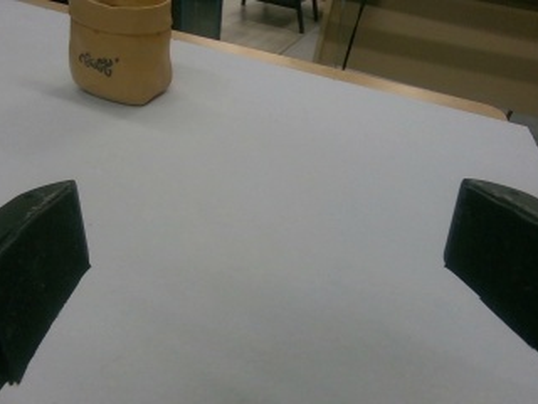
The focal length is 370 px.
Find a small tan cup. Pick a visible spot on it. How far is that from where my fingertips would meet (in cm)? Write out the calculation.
Where the fingertips would meet: at (268, 223), depth ≈ 11.2 cm
Small tan cup: at (120, 29), depth ≈ 26.9 cm
Forward = object depth - fingertip depth = 26.9 - 11.2 = 15.7 cm
Right of the fingertips ≈ -9.7 cm
Down from the fingertips ≈ -13.4 cm
Straight-line distance = sqrt(forward^2 + right^2 + down^2) = sqrt(15.7^2 + (-9.7)^2 + (-13.4)^2) = 22.8 cm
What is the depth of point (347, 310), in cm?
17.3
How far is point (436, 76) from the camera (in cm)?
143.6
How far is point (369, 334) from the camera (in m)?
0.164
